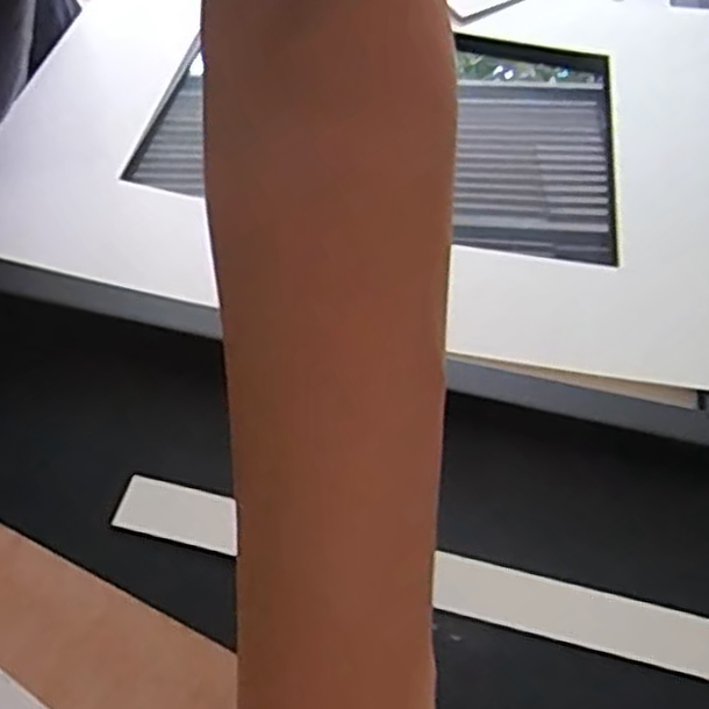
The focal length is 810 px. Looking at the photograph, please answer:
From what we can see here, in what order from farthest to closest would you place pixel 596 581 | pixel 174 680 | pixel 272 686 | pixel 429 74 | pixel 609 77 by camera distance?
pixel 609 77, pixel 596 581, pixel 174 680, pixel 429 74, pixel 272 686

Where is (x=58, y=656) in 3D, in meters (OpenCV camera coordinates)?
(-0.113, 0.115, 0.309)

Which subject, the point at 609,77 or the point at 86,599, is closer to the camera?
the point at 86,599

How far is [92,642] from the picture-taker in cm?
31.3

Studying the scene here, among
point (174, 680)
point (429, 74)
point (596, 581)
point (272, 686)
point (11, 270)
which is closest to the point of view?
point (272, 686)

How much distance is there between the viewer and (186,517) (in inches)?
13.83

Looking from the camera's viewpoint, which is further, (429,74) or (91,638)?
(91,638)

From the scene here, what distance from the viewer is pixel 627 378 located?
0.400m

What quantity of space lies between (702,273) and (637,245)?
0.125 feet

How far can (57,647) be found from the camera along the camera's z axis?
0.310 metres

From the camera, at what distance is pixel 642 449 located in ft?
1.248

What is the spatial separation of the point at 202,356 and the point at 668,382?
22.9 centimetres

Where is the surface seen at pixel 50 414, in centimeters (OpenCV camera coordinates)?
(-14.3, 2.8, 37.9)

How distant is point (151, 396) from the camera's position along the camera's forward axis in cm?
38.6

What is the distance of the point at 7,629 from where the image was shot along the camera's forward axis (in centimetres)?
31.4

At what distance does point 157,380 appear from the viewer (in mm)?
389

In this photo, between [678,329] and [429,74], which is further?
[678,329]

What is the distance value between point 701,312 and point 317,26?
28.9cm

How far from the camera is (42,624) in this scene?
1.038 feet

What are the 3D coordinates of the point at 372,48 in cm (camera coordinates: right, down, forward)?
(0.5, -8.5, 22.6)

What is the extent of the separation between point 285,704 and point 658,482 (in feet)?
0.754

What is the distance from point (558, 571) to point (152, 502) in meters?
0.178
